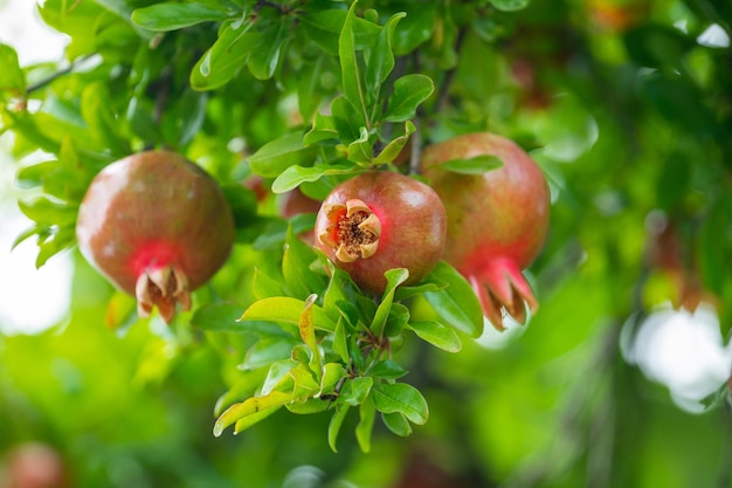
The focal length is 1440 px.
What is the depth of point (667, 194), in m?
1.098
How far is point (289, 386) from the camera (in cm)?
71.6
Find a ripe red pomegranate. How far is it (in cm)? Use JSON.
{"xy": [491, 220], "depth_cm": 79.7}
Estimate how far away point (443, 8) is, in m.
0.867
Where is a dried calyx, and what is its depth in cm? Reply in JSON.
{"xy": [351, 231], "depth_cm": 72.0}
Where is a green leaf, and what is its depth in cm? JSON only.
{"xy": [287, 313], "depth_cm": 71.9}
